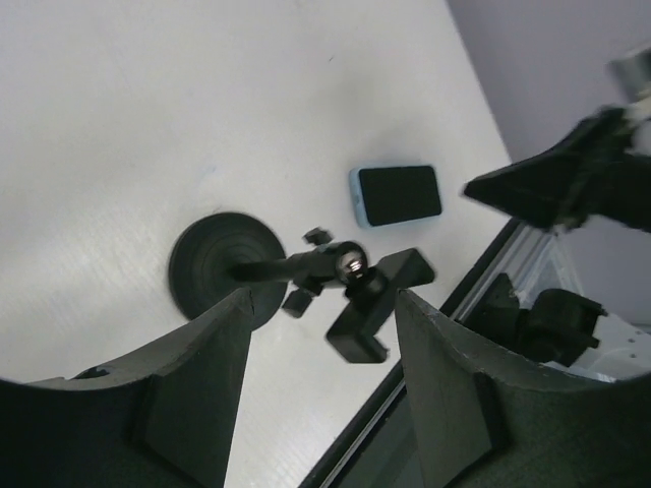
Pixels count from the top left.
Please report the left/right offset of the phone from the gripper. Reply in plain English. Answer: The TCP must translate sideways to align with the phone, by 8.9 cm right.
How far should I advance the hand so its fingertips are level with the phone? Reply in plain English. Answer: Counting only the direction the gripper points, the phone is ahead of the jaw tips by 28.6 cm.
